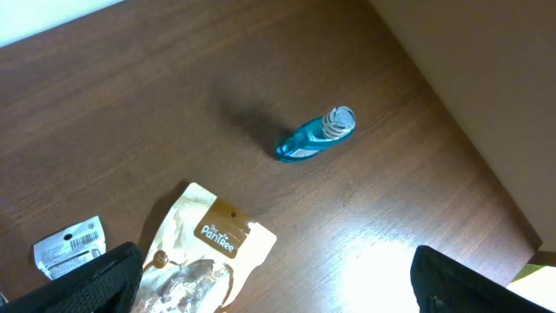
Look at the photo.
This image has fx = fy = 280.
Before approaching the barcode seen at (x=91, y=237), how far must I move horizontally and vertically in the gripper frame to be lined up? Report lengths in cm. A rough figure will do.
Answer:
Move 25 centimetres left and 19 centimetres down.
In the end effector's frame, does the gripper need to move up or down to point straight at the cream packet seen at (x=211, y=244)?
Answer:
It's down.
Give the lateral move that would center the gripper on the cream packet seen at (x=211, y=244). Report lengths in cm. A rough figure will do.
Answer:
Should be 9 centimetres left.
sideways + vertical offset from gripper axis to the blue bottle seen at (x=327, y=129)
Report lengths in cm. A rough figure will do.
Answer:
Shift 6 centimetres right and 4 centimetres down.
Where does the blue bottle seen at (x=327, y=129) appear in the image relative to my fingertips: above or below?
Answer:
In the image, the blue bottle seen at (x=327, y=129) is above the fingertips.
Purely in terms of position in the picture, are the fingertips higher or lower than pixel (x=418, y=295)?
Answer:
In the picture, the fingertips appear higher than pixel (x=418, y=295).
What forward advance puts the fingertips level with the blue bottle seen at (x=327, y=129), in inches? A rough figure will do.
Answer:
Still 9 inches.
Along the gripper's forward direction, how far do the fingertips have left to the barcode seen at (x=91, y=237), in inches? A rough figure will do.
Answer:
It's 9 inches.
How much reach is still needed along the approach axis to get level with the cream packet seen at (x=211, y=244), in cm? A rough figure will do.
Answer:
23 centimetres along the approach axis.
